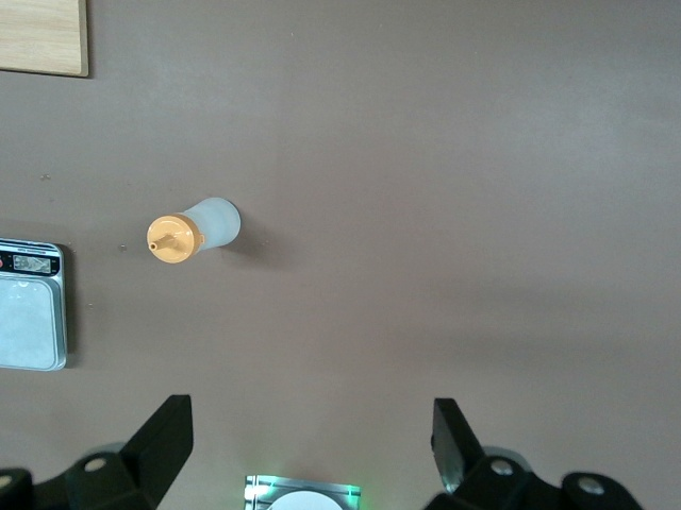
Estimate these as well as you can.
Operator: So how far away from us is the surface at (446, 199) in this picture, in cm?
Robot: approximately 59.0 centimetres
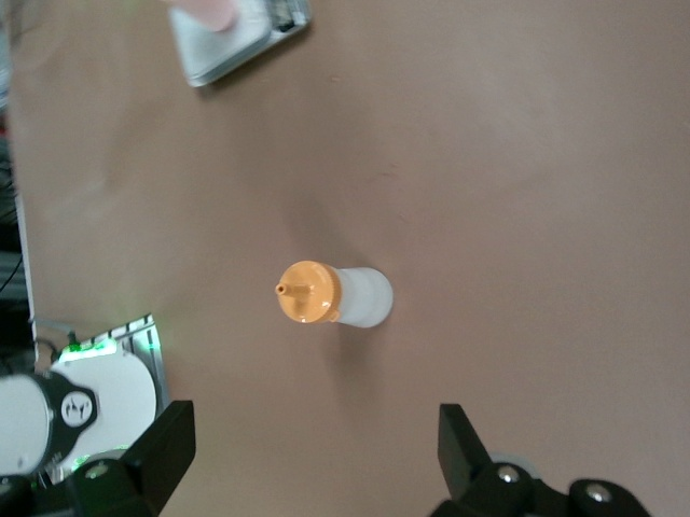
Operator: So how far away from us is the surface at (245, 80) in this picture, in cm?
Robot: approximately 60.5 centimetres
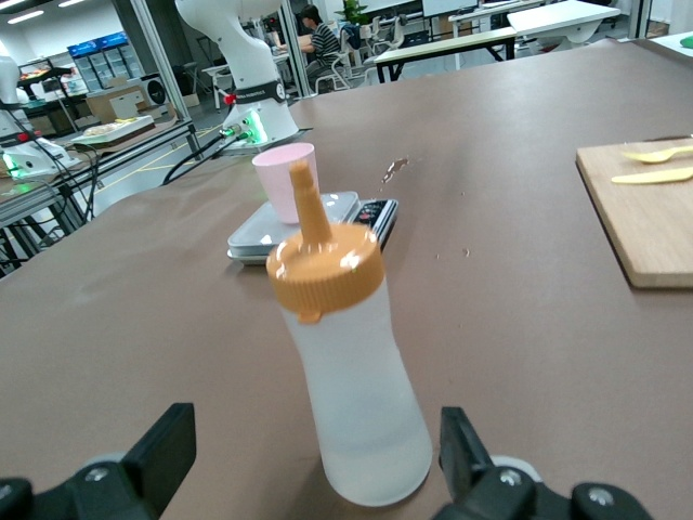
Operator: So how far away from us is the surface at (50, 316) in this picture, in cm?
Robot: approximately 53.6 centimetres
